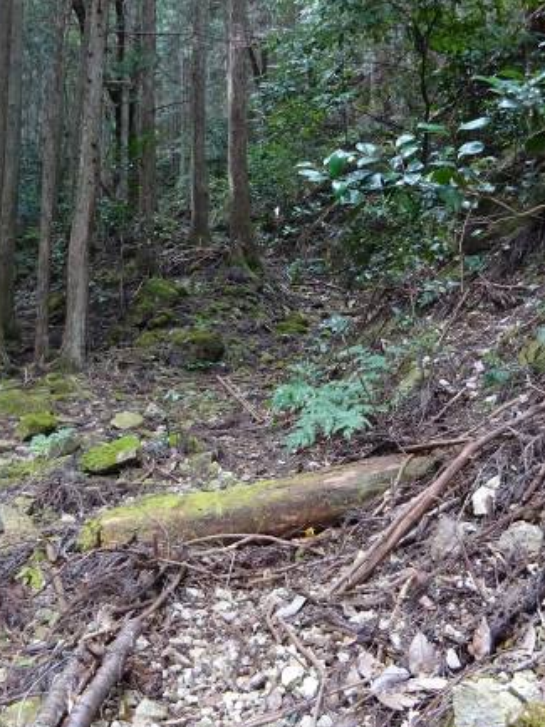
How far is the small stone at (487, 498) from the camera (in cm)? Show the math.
Opposite edges: (495, 475), (485, 516)
Real span ~ 20.8 cm
Span in pixels = sqrt((495 - 485)**2 + (516 - 475)**2) = 42 px
Focal length ~ 720 px
Depth = focal length * real span / span in pixels = 720 * 20.8 / 42 = 356.6 cm
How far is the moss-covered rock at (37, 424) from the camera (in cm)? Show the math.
Opposite edges: (16, 431), (57, 419)
Real span ~ 38.1 cm
Span in pixels = sqrt((57 - 16)**2 + (431 - 419)**2) = 43 px
Depth = focal length * real span / span in pixels = 720 * 38.1 / 43 = 638.0 cm
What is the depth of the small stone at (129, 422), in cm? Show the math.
Opposite edges: (110, 421), (144, 421)
Real span ~ 30.7 cm
Span in pixels = 144 - 110 = 34 px
Depth = focal length * real span / span in pixels = 720 * 30.7 / 34 = 650.1 cm
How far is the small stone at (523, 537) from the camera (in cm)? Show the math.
Opposite edges: (497, 542), (544, 542)
Real span ~ 21.1 cm
Span in pixels = 544 - 497 = 47 px
Depth = focal length * real span / span in pixels = 720 * 21.1 / 47 = 323.2 cm
